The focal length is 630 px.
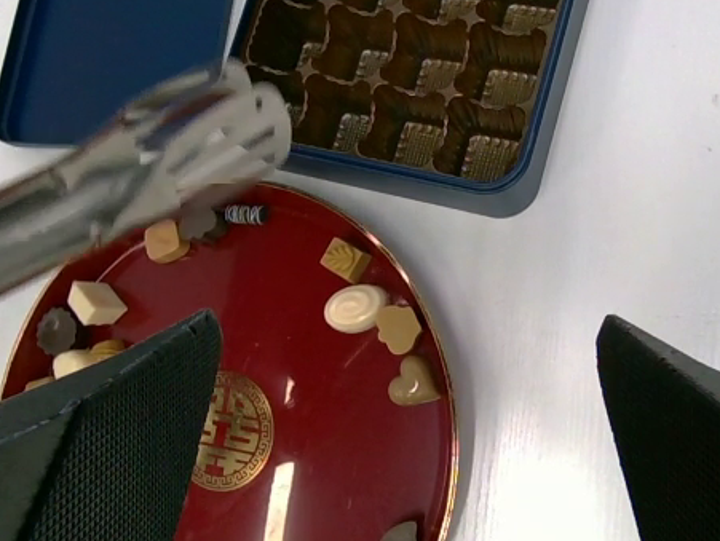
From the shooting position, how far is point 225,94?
0.24 meters

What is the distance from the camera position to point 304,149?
0.34m

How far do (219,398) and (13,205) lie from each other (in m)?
0.20

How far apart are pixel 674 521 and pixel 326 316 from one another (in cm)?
27.4

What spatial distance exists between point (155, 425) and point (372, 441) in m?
0.25

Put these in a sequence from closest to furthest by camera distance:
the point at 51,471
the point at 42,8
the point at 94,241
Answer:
the point at 51,471
the point at 94,241
the point at 42,8

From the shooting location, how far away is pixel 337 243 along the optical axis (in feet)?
1.21

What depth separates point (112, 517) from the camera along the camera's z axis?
0.10 m

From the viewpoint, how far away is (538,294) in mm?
337

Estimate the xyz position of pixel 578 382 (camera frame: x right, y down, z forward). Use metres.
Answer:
(0.116, 0.059, 0.323)

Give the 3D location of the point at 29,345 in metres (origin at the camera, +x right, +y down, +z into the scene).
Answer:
(-0.214, 0.049, 0.428)

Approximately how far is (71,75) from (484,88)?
1.051 ft

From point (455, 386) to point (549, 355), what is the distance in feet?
0.18

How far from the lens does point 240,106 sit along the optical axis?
242 mm

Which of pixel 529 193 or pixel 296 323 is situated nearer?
pixel 529 193

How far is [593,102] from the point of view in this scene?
1.126ft

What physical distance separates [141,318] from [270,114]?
0.731 feet

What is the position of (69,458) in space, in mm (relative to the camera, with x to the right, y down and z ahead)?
(-40, 26, 91)

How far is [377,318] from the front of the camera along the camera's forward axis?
0.35m

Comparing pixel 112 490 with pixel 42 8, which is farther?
pixel 42 8

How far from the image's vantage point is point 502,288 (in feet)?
1.13

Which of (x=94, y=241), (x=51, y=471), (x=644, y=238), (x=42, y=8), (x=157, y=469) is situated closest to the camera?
(x=51, y=471)

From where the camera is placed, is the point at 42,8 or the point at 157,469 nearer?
the point at 157,469
